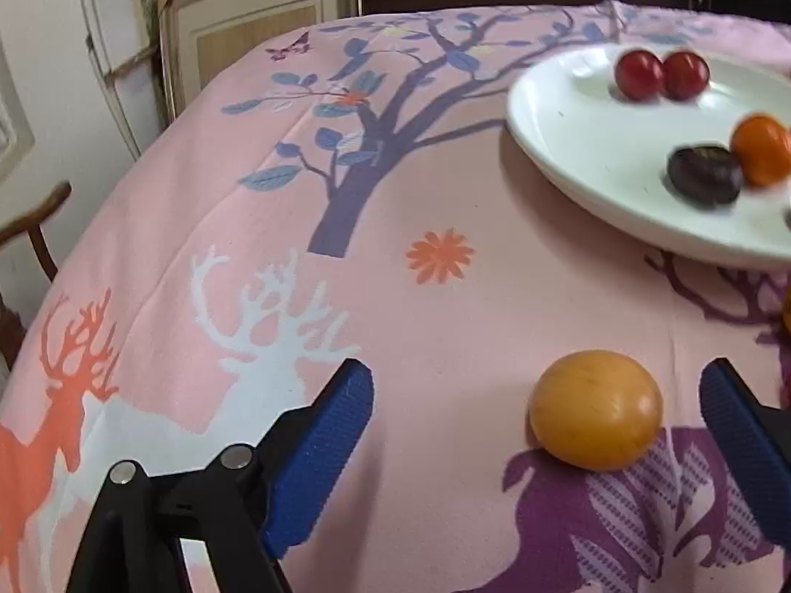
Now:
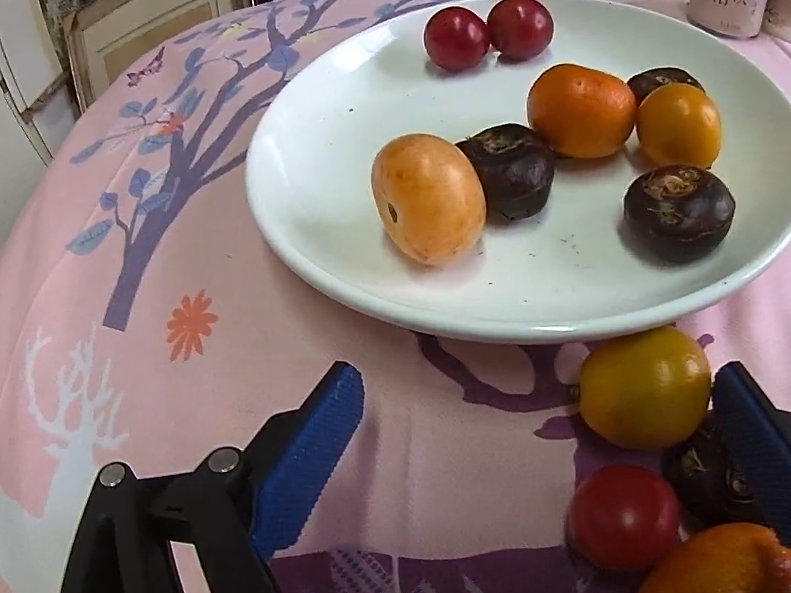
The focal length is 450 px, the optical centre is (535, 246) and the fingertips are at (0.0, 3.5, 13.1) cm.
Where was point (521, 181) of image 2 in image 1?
[727, 180]
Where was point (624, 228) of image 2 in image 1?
out of view
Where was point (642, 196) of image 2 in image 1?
out of view
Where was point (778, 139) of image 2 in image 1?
out of view
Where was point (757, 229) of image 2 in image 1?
out of view
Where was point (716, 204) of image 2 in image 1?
out of view
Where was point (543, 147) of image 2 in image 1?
[737, 164]
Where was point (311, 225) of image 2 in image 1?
[579, 186]
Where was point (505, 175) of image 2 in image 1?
[716, 174]
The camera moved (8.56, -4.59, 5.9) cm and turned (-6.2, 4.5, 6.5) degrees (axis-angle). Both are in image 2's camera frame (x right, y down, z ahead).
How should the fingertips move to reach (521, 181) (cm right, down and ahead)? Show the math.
In image 1: (727, 180)
Lens distortion: too large to triangulate
Estimated depth ~ 16.4 cm
Right of the camera = (x - centre x) * depth / focal length = (521 - 535) * 16.4 / 450 = -0.5 cm
Down from the camera = (y - centre y) * depth / focal length = (181 - 246) * 16.4 / 450 = -2.4 cm
Offset = (right, down, depth) - fingertips = (-0.5, -2.4, 16.4) - (0.0, 3.5, 13.1) = (-0.5, -5.9, 3.3) cm
Would closing now pinch that exact spot? no
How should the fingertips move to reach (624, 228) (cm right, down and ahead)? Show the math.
In image 1: out of view, so can't triangulate
Estimated depth ~ 17.2 cm
Right of the camera = (x - centre x) * depth / focal length = (624 - 535) * 17.2 / 450 = 3.4 cm
Down from the camera = (y - centre y) * depth / focal length = (228 - 246) * 17.2 / 450 = -0.7 cm
Offset = (right, down, depth) - fingertips = (3.4, -0.7, 17.2) - (0.0, 3.5, 13.1) = (3.4, -4.2, 4.1) cm
Would closing now pinch that exact spot? no
